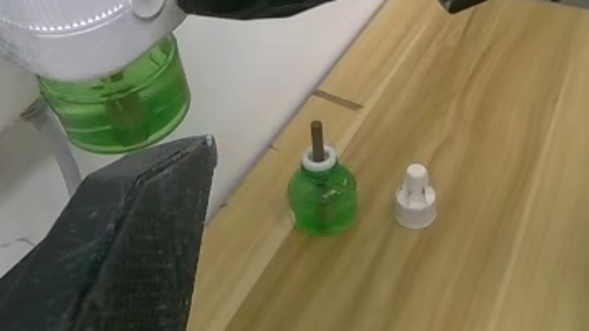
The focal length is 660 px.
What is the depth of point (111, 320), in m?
0.065
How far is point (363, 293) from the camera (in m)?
0.384
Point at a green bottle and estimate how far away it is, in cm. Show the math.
Position in the image: (323, 191)
Edge pixels: (293, 177), (353, 177)
Size in the image = 353 − 293 = 60 px
Physical size ≈ 3.7 cm
Depth = focal length × physical size ÷ size in the image = 660 × 3.7 ÷ 60 = 40.7 cm
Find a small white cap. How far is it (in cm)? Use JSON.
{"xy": [414, 199], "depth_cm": 40.9}
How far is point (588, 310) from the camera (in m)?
0.364
